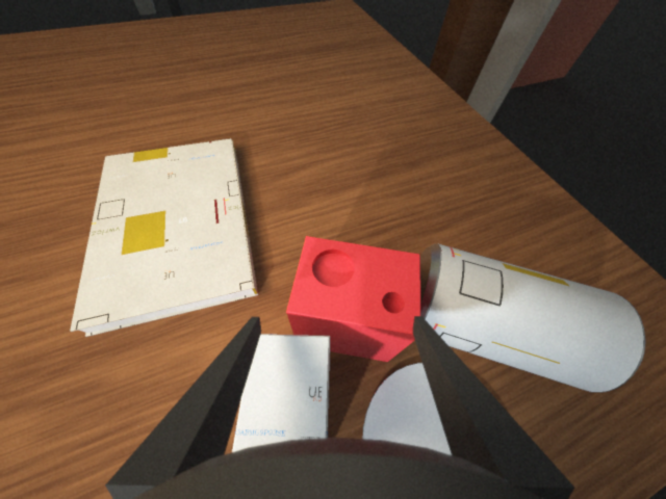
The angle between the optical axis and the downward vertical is 31°.
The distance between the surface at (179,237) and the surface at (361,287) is 170 millimeters.
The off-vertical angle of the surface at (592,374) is 25°.
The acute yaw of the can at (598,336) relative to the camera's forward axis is 76°.
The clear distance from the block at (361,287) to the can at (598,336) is 7 millimeters.
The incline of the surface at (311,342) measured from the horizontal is 2°.
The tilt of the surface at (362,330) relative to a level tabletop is 89°.
